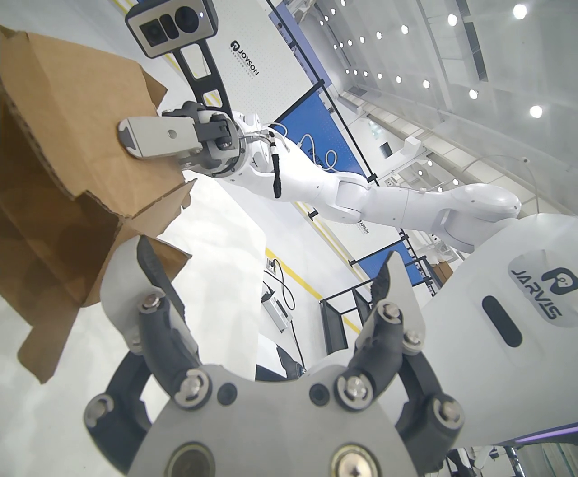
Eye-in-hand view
Is the point at x=132, y=111 in front of the point at x=296, y=124, as seen from the camera? (Y/N)
Y.
From the camera's point of view, is the point at x=426, y=397 or the point at x=337, y=21 farther away?
The point at x=337, y=21, I'd say.
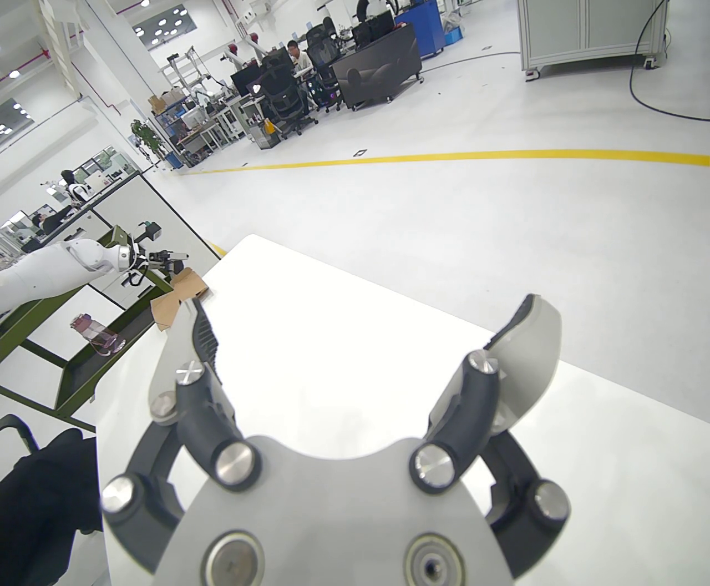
Is the point at x=297, y=156 in front of the point at x=362, y=172, as seen from the camera? (Y/N)
N.
From the camera's point of view, is the point at x=96, y=373 or the point at x=573, y=481 farther away?
The point at x=96, y=373, I'd say.
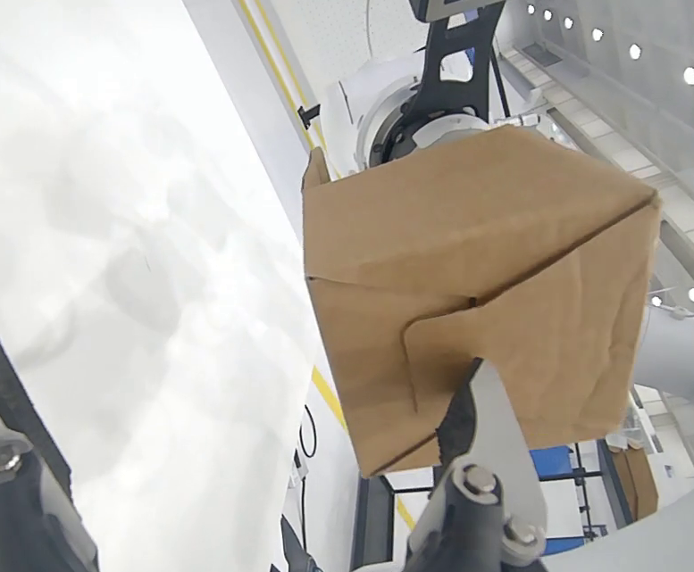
Is the point at x=361, y=11 in front of the point at x=467, y=198, as seen from the camera? (Y/N)
N.
From the camera's point of view, is the point at x=273, y=446 or the point at x=649, y=8 farther away?
The point at x=649, y=8, I'd say.
